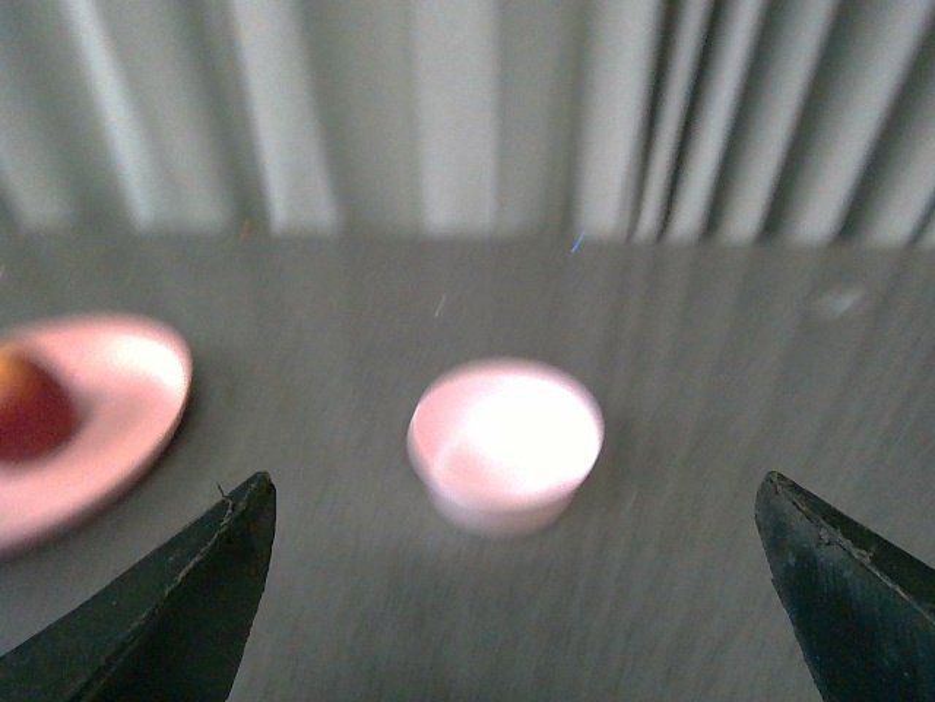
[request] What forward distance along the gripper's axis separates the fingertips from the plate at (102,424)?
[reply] roughly 26.5 cm
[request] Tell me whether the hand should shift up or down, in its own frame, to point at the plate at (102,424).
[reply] down
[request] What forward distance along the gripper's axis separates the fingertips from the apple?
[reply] roughly 23.1 cm
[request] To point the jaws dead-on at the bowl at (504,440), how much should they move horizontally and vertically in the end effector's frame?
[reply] right 1.8 cm, down 19.3 cm
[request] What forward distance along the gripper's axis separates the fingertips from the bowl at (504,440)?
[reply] roughly 25.9 cm
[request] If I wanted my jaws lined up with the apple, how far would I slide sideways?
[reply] left 29.5 cm
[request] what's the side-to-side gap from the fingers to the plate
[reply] left 27.7 cm
